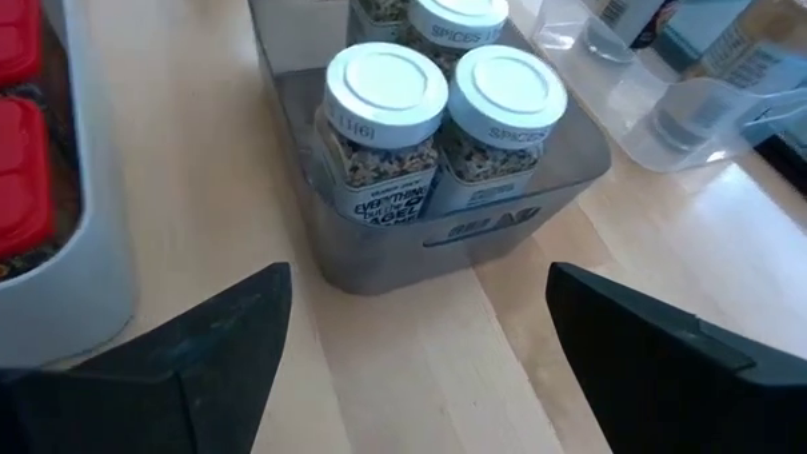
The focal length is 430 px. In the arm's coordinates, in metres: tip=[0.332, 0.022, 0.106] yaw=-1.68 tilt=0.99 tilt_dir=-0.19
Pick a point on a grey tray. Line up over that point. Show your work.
Grey tray: pixel (372, 259)
Going straight down, the gripper lands at: (372, 399)
Offset right in the image: about -0.005 m
Offset up in the image: about 0.048 m
Image right, in the arm's axes = (cos(yaw), sin(yaw)) = (cos(-1.68), sin(-1.68)) = (-0.109, -0.994)
Image up, in the arm's axes = (-sin(yaw), cos(yaw)) = (0.994, -0.109)
Move = offset right * image right + offset up * image up = -0.005 * (-0.109, -0.994) + 0.048 * (0.994, -0.109) = (0.048, 0.000) m
New position = tip + move = (0.332, 0.022) + (0.048, 0.000) = (0.380, 0.022) m
Length of the move = sqrt(0.048^2 + 0.000^2) = 0.048 m
Lined up before the move (within 0.02 m)? 0.048 >= 0.02, so no
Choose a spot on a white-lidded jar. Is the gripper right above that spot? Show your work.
White-lidded jar: pixel (378, 115)
Going straight down, the gripper lands at: (372, 399)
Offset right in the image: about -0.010 m
Offset up in the image: about 0.067 m
Image right, in the arm's axes = (cos(yaw), sin(yaw)) = (cos(-1.68), sin(-1.68)) = (-0.109, -0.994)
Image up, in the arm's axes = (-sin(yaw), cos(yaw)) = (0.994, -0.109)
Move = offset right * image right + offset up * image up = -0.010 * (-0.109, -0.994) + 0.067 * (0.994, -0.109) = (0.068, 0.003) m
New position = tip + move = (0.332, 0.022) + (0.068, 0.003) = (0.400, 0.025) m
Length of the move = sqrt(0.068^2 + 0.003^2) = 0.068 m
Lined up (within 0.02 m)? 0.068 >= 0.02, so no
